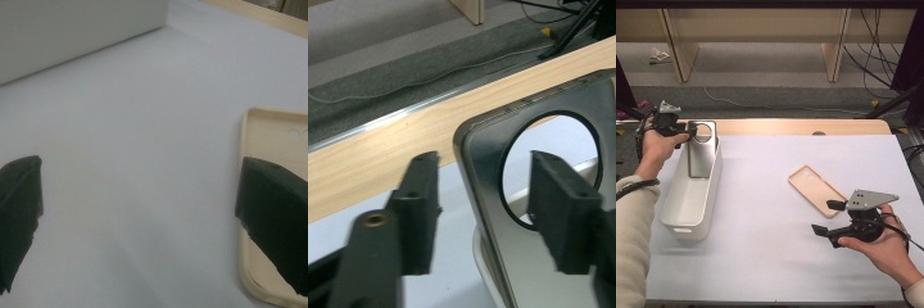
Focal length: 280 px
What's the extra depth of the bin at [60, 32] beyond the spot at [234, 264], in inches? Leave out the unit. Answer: 4.9
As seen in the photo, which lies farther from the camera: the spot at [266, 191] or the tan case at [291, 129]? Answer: tan case at [291, 129]
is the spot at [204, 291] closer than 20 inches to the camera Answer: yes
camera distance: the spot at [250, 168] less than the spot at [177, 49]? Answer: yes
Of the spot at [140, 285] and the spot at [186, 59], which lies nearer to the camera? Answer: spot at [140, 285]
